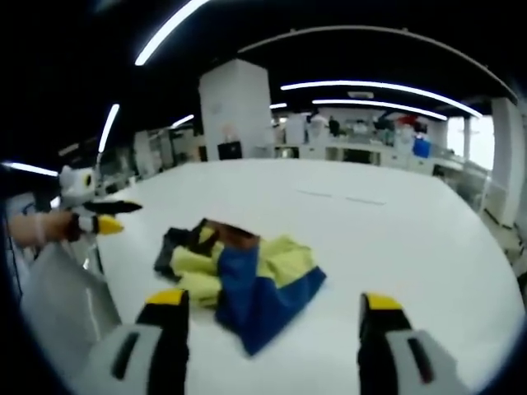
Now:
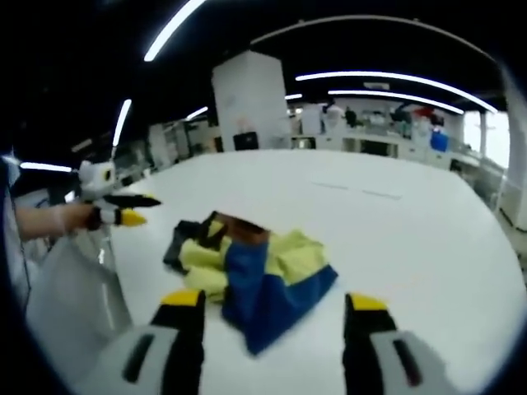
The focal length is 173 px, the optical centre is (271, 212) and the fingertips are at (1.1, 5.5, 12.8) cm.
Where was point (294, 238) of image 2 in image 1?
[282, 243]
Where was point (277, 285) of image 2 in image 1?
[269, 287]
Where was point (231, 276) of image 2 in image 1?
[224, 281]
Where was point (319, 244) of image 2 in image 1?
[306, 248]
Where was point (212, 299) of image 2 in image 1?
[205, 304]
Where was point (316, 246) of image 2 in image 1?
[304, 250]
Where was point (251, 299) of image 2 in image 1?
[244, 302]
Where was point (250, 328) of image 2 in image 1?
[245, 331]
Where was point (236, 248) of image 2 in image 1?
[228, 252]
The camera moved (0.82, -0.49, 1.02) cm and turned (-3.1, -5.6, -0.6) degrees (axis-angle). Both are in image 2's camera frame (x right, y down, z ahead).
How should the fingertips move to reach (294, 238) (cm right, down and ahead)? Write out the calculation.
Match in image 1: (282, 243)
Lens distortion: small
Without the rotation = (282, 243) rotated by (3.1, 5.6, 0.6) degrees = (299, 234)
Shift in x = 299 - 294 = 5 px, too small to triangulate
Depth by eye ≈ 25.7 cm
Right of the camera = (x - centre x) * depth / focal length = (294 - 271) * 25.7 / 173 = 3.4 cm
Down from the camera = (y - centre y) * depth / focal length = (238 - 212) * 25.7 / 173 = 3.9 cm
Offset = (right, down, depth) - fingertips = (3.4, 3.9, 25.7) - (1.1, 5.5, 12.8) = (2.3, -1.6, 12.9) cm
Between the fingers? no
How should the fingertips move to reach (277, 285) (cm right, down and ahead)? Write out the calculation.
Match in image 1: (269, 287)
Lens distortion: small
Without the rotation = (269, 287) rotated by (3.1, 5.6, 0.6) degrees = (285, 276)
Shift in y = 276 - 285 = -9 px, too small to triangulate
Depth by eye ≈ 18.2 cm
Right of the camera ≈ 0.7 cm
Down from the camera ≈ 8.1 cm
Offset = (right, down, depth) - fingertips = (0.7, 8.1, 18.2) - (1.1, 5.5, 12.8) = (-0.4, 2.6, 5.4) cm
Between the fingers? no
